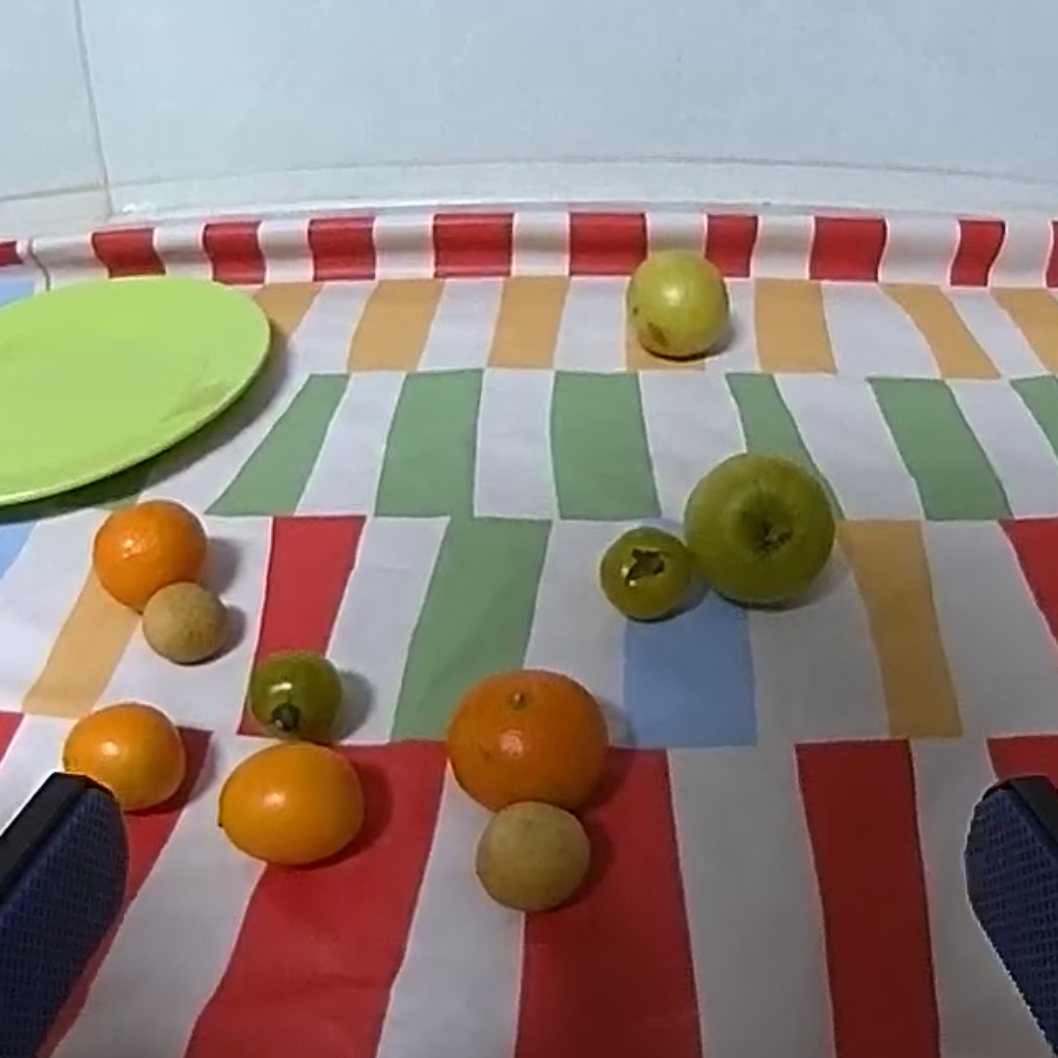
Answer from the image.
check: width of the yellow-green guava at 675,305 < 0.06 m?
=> Yes
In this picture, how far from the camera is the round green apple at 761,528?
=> 0.319 m
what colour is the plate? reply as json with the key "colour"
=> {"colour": "light green"}
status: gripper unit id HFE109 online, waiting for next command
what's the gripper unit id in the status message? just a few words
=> HFE109
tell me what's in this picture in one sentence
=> an open gripper is over a colourful patterned tablecloth with orange, green and tan round fruits scattered on it, plus a light green plate off to the left.
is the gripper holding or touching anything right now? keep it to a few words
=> not holding anything
